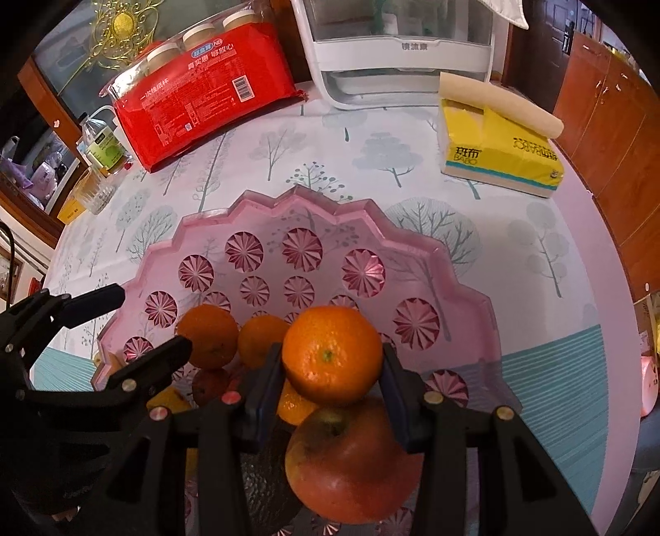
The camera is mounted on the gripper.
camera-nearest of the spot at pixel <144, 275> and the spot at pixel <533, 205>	The spot at pixel <144, 275>.
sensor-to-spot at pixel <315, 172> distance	24.9 cm.
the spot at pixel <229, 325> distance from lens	15.4 cm.
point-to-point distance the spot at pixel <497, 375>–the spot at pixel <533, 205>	20.9 cm.
